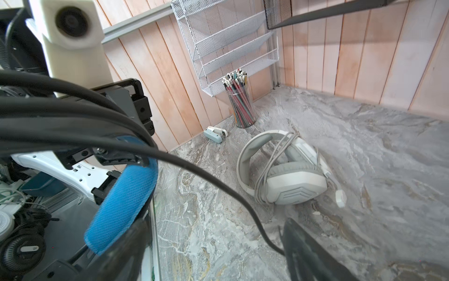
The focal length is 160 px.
From where this photo was taken, how far away is the white headphones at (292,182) in metres? A rough figure will do. Tell me briefly.
0.27 m from the camera.

Relative to my gripper, is the white headphones on the left or the right? Answer in a sentence.
Pretty sure it's right.

